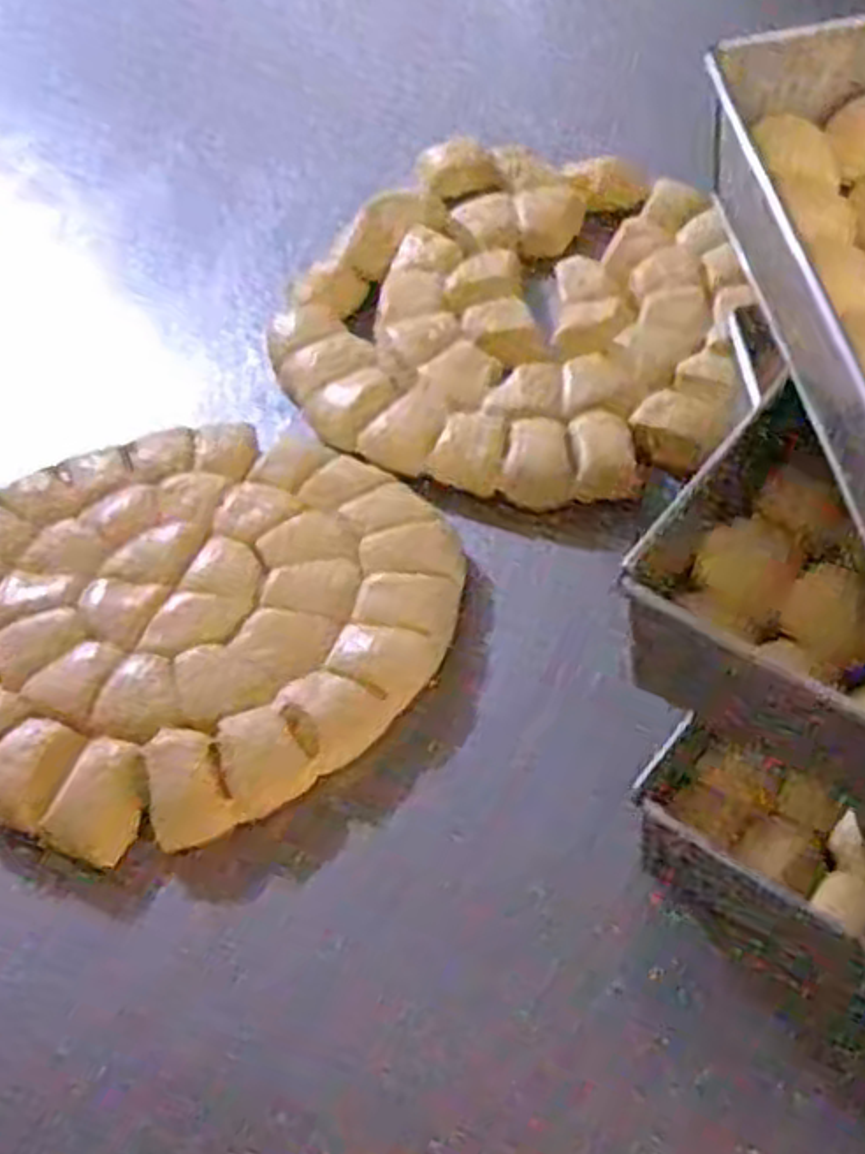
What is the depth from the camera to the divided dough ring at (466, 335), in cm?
73.7
